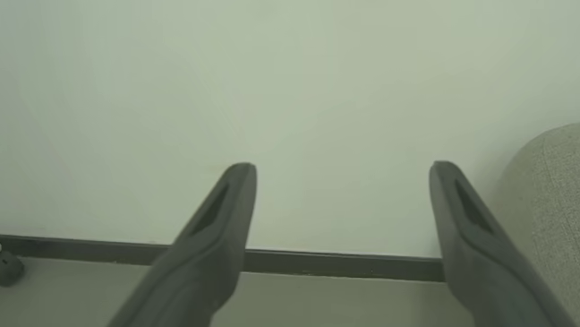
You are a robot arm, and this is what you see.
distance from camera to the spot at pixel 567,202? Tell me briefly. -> Roughly 32.5 cm from the viewpoint.
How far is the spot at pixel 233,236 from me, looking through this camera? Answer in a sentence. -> It's 9.9 cm away.
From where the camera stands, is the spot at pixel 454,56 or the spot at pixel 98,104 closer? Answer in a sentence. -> That's the spot at pixel 454,56.
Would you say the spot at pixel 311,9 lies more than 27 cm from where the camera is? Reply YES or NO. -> YES
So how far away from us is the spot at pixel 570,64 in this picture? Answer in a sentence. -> Its depth is about 43.2 cm.
